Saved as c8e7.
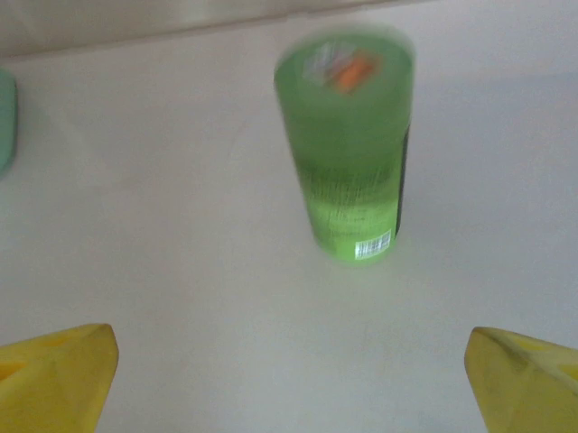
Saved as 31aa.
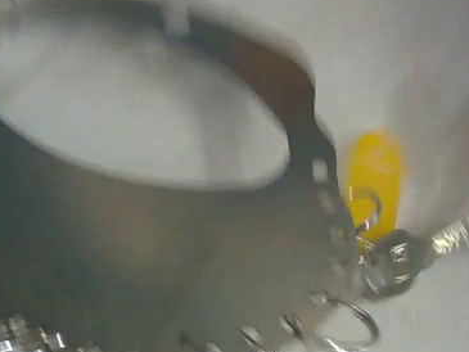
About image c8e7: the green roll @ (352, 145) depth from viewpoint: 12 cm
